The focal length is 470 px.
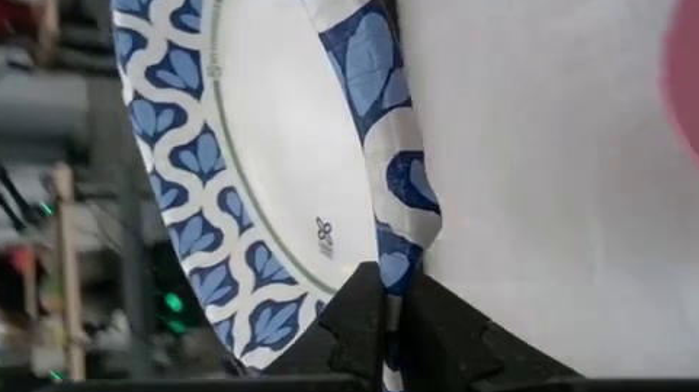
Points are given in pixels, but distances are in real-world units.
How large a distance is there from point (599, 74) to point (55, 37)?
119.38 inches

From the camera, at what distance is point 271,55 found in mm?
172

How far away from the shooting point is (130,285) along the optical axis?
2.343 m

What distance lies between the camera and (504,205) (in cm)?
37.0

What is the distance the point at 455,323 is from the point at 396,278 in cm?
2.0

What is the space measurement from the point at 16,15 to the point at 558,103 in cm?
348.9

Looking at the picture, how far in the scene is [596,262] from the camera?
1.019 feet

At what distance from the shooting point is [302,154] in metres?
0.169

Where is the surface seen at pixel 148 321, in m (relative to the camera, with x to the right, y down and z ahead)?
(-0.989, 0.620, 2.292)

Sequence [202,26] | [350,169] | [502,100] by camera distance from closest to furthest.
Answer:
[350,169] → [202,26] → [502,100]

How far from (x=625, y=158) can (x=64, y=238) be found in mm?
2501

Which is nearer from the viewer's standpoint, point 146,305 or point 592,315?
point 592,315

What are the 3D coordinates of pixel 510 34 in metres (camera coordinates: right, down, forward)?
(0.124, -0.124, 0.363)

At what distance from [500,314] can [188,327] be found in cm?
226.6

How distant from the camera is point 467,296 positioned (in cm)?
40.3

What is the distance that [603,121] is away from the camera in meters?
0.307

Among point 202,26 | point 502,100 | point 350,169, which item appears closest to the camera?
point 350,169

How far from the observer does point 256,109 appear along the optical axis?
7.31 inches

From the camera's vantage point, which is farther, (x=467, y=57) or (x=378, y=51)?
(x=467, y=57)

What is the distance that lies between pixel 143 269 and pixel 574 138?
2422mm

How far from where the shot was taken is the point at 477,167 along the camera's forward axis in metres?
0.392

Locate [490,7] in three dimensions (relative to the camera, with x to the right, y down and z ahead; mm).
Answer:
(112, -150, 377)

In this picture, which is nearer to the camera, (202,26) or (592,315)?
(202,26)
